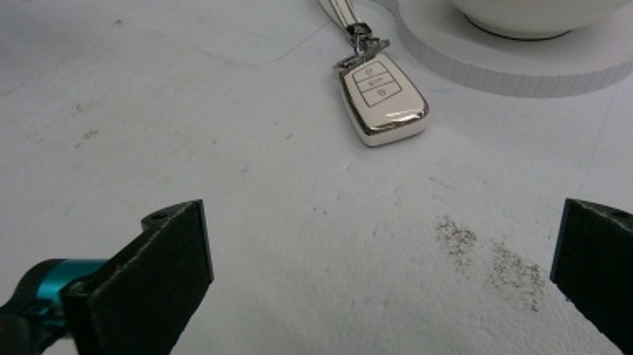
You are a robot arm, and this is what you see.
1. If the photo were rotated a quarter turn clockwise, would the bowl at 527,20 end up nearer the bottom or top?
Bottom
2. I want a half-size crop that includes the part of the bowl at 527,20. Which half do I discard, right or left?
Left
